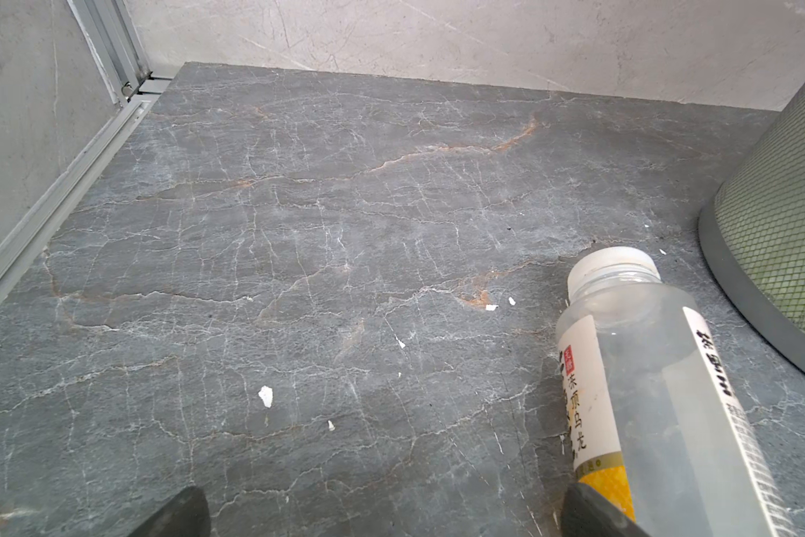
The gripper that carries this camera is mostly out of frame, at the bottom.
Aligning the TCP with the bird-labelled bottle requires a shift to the right.
